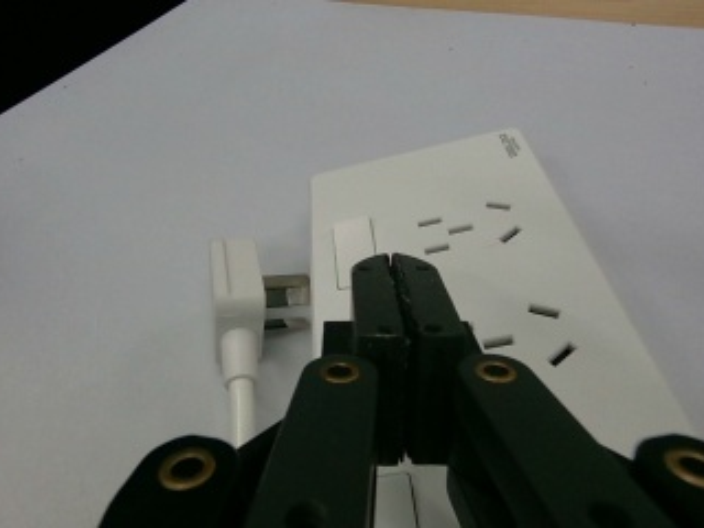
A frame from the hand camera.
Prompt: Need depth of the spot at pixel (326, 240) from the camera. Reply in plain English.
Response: Looking through the camera, the spot at pixel (326, 240) is about 16.8 centimeters away.

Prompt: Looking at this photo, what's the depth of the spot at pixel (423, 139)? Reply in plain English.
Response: Looking through the camera, the spot at pixel (423, 139) is about 23.3 centimeters away.

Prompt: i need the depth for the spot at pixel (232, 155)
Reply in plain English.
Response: The image puts the spot at pixel (232, 155) at a depth of 26.5 centimeters.

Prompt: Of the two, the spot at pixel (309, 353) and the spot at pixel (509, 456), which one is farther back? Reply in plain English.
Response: Given the spot at pixel (309, 353) and the spot at pixel (509, 456), the farther one from the lens is the spot at pixel (309, 353).

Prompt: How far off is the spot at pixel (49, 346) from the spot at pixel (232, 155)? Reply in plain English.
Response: The straight-line distance between the spot at pixel (232, 155) and the spot at pixel (49, 346) is 13.1 centimeters.

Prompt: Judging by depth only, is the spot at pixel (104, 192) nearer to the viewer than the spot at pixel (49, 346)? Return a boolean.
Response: False

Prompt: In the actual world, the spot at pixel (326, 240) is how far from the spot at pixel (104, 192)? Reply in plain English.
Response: Straight-line distance, the spot at pixel (326, 240) to the spot at pixel (104, 192): 17.2 centimeters.

